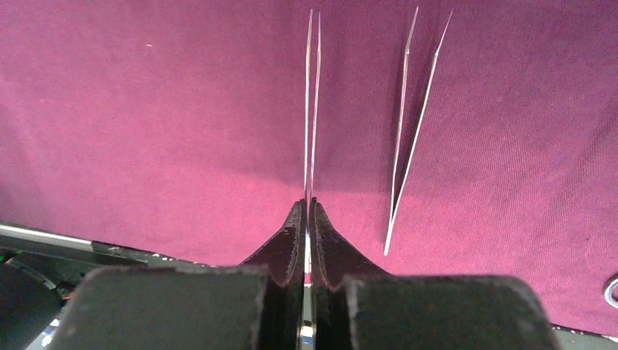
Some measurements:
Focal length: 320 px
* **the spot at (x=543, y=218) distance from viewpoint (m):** 0.15
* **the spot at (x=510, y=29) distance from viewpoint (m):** 0.11
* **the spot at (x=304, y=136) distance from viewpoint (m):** 0.15
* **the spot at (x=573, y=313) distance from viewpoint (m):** 0.18
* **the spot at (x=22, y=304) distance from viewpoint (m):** 0.21
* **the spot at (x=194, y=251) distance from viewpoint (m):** 0.21
